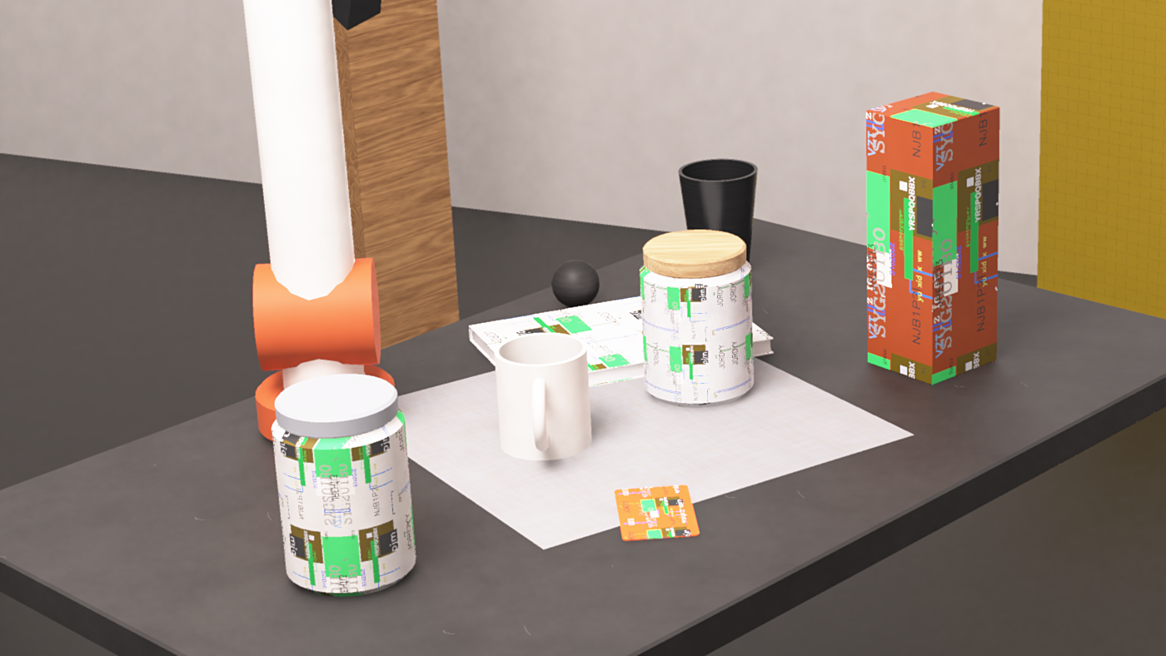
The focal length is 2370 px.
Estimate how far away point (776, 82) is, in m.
4.43
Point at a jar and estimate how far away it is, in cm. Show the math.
Pixel: (696, 318)
Edges: (693, 230), (699, 406)
Span in the image = √((699 − 693)² + (406 − 230)²) = 176 px
Physical span ≈ 14.1 cm
Distance from the camera = focal length × physical span ÷ span in the image = 2370 × 14.1 ÷ 176 = 189.9 cm
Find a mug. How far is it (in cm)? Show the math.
Pixel: (543, 396)
Edges: (497, 399), (589, 394)
Span in the image = √((589 − 497)² + (399 − 394)²) = 92 px
Physical span ≈ 6.9 cm
Distance from the camera = focal length × physical span ÷ span in the image = 2370 × 6.9 ÷ 92 = 177.8 cm
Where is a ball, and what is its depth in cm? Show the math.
Pixel: (575, 283)
Edges: (551, 283), (599, 283)
Span in the image = 599 − 551 = 48 px
Physical span ≈ 4.2 cm
Distance from the camera = focal length × physical span ÷ span in the image = 2370 × 4.2 ÷ 48 = 207.4 cm
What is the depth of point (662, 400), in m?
1.89
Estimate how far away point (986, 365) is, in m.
1.94
